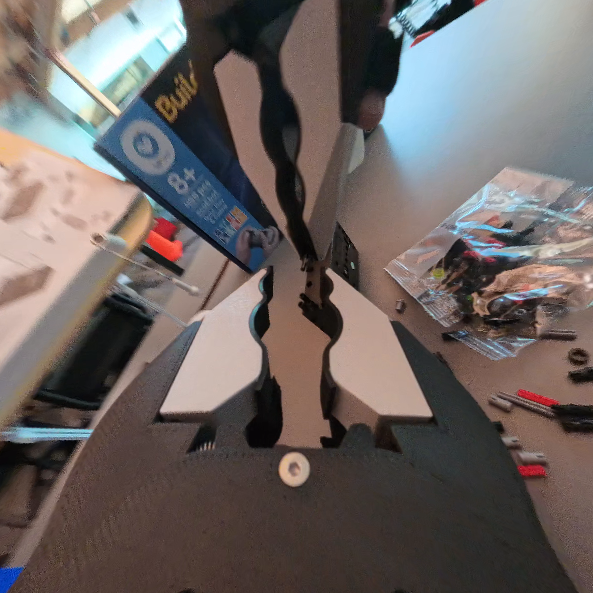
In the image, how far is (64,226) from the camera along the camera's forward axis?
228mm

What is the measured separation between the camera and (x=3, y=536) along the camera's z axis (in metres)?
1.965

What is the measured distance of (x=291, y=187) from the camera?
0.135 metres

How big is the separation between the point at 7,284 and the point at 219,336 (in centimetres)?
24.0

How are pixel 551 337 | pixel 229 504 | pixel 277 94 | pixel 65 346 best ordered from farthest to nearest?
pixel 65 346, pixel 551 337, pixel 277 94, pixel 229 504

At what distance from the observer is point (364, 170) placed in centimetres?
35.2

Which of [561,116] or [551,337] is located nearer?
[551,337]

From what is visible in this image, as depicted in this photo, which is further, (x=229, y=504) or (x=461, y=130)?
(x=461, y=130)

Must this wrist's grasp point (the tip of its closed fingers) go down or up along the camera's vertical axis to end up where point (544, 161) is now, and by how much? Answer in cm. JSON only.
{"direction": "up", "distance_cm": 9.4}

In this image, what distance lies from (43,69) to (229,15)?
25.535 ft

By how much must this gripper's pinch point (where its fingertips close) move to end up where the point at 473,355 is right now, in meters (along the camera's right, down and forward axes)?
(0.116, 0.054, 0.012)

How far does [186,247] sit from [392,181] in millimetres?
3277

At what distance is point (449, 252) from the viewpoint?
197mm

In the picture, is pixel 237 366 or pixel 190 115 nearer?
pixel 237 366

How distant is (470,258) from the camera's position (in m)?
0.183

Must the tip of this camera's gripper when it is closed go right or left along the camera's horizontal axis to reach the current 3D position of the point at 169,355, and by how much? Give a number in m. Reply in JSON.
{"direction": "left", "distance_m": 0.040}

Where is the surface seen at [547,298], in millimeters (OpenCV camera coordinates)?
(145, 1, 144)

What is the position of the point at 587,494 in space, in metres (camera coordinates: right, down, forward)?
(0.130, 0.088, 0.111)

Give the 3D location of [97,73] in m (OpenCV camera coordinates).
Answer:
(-3.881, -4.338, 4.850)

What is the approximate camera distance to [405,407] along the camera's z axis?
64mm

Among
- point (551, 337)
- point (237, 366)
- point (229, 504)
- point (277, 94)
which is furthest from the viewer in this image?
point (551, 337)

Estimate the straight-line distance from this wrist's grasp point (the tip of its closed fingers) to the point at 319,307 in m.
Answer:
0.049

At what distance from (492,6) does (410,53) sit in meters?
0.121

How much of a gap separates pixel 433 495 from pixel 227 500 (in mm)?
38

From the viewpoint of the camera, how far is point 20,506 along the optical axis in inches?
78.96

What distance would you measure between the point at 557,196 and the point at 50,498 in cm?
73.9

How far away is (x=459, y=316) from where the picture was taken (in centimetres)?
16.9
